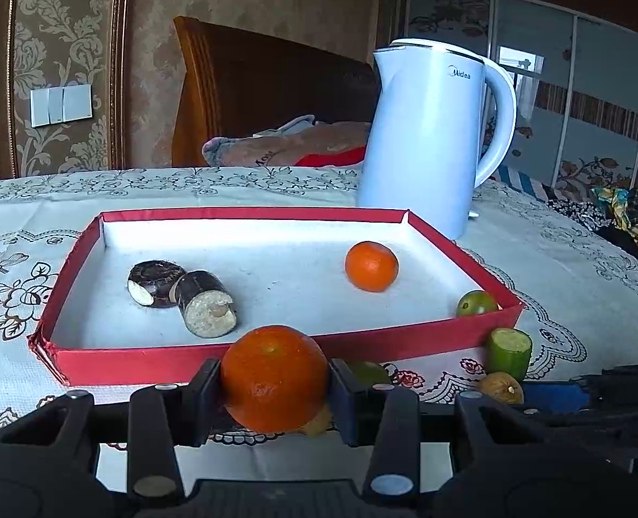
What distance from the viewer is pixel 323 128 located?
161.3 cm

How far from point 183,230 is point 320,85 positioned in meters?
1.709

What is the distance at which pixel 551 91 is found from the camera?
9.460 feet

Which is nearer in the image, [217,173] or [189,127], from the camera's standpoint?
[217,173]

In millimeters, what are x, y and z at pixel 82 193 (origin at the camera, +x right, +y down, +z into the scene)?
(-315, -92, 473)

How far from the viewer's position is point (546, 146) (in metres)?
3.074

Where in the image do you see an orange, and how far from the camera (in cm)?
(274,377), 13.0 cm

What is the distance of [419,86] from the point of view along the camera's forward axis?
0.423 m

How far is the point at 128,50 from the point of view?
0.939m

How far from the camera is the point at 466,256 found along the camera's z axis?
34.8 centimetres

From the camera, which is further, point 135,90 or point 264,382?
point 135,90

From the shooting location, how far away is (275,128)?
152.4 cm

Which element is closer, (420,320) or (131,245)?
(420,320)

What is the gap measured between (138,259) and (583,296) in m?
0.464

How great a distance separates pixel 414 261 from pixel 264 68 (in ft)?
4.275

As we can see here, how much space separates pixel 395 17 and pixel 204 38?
2407mm

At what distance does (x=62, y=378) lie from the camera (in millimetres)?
179

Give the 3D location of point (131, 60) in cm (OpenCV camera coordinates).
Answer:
(-52.6, -58.5, 97.7)
